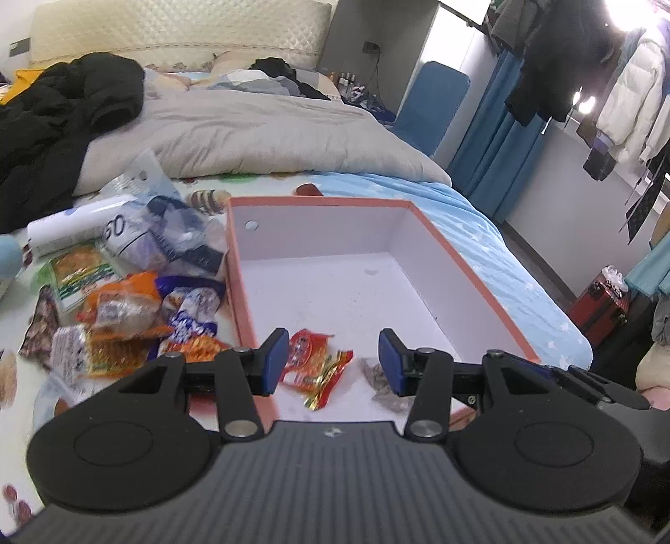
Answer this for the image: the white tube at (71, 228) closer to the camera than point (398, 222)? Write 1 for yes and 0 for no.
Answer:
1
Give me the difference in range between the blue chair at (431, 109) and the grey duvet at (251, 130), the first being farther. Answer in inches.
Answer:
Approximately 33.3 in.
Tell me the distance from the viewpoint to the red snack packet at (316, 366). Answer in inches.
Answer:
Approximately 14.0 in.
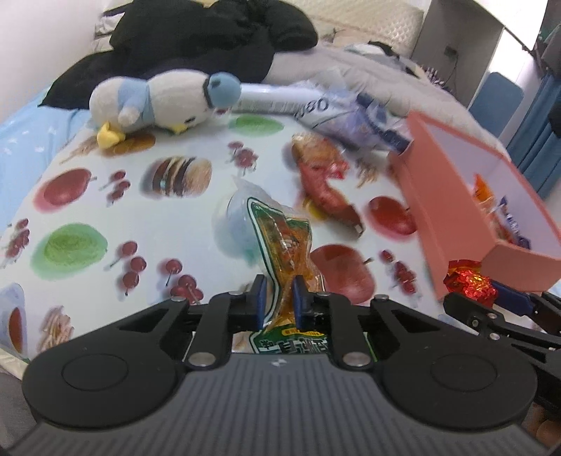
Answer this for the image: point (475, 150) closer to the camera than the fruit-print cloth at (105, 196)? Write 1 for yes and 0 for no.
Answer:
0
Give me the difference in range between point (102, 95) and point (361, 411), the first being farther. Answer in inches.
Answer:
Approximately 10.8 in.
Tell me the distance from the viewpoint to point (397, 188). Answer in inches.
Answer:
Approximately 17.6 in.
